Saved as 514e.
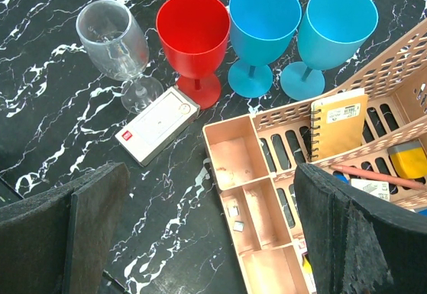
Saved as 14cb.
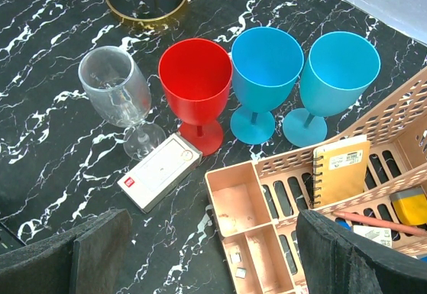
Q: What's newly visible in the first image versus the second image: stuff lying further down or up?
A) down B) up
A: A
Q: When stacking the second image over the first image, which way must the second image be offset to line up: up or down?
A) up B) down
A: A
